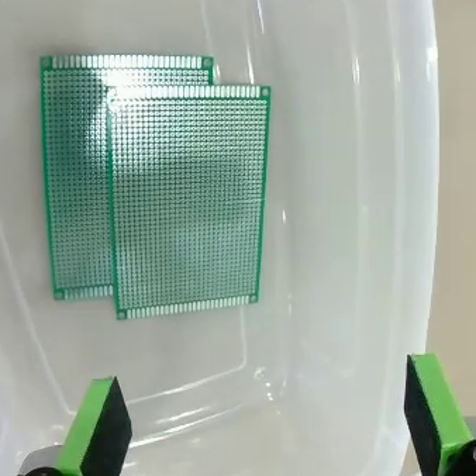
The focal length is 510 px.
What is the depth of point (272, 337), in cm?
31.1
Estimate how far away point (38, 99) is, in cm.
22.2
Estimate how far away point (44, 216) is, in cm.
24.2
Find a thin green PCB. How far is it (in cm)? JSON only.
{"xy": [188, 144], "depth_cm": 25.0}
